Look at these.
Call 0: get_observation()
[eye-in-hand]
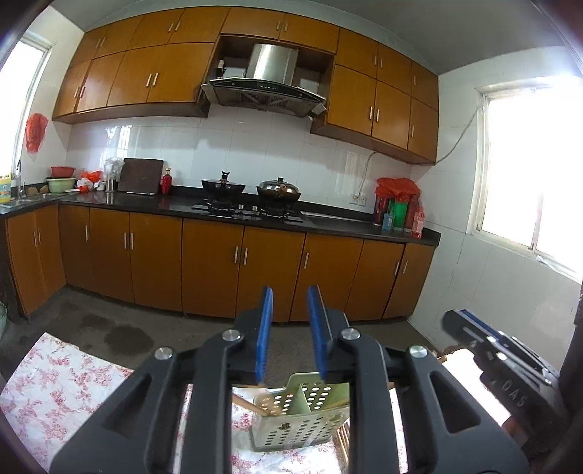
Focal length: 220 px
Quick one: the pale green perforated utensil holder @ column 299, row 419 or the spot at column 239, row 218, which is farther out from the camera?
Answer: spot at column 239, row 218
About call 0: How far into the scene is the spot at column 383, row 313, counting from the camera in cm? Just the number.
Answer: 169
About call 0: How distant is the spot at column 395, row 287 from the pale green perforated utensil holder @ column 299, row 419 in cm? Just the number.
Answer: 167
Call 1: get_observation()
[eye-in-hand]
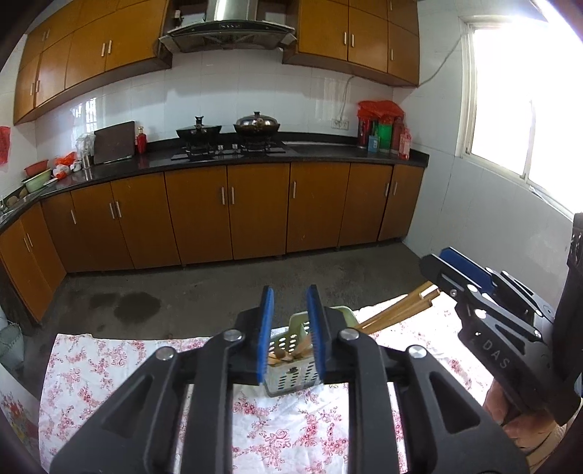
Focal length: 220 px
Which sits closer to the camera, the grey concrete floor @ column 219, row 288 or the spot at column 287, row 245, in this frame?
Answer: grey concrete floor @ column 219, row 288
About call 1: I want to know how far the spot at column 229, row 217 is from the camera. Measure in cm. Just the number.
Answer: 137
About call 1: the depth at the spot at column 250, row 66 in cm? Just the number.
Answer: 135
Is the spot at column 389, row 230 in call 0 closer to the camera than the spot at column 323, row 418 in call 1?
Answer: nope
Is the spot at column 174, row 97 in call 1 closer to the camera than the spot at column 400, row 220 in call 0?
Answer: yep
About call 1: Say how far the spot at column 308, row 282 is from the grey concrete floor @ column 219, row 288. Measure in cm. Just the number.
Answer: 59
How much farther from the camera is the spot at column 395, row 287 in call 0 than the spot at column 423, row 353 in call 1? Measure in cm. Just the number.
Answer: 156
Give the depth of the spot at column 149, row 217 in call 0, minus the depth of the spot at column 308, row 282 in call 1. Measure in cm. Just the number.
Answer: -31
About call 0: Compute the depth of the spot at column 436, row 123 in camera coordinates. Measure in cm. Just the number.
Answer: 155
